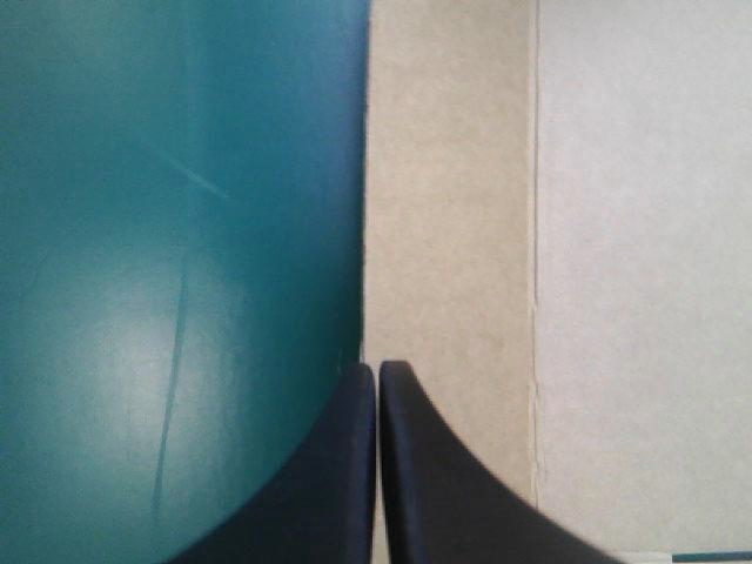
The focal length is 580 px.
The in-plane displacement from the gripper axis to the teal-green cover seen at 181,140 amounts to 0.08 m to the left and 0.03 m up.
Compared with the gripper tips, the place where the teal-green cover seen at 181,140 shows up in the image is higher.
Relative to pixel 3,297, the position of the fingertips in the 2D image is lower.
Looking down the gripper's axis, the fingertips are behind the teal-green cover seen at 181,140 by 0.16 m.
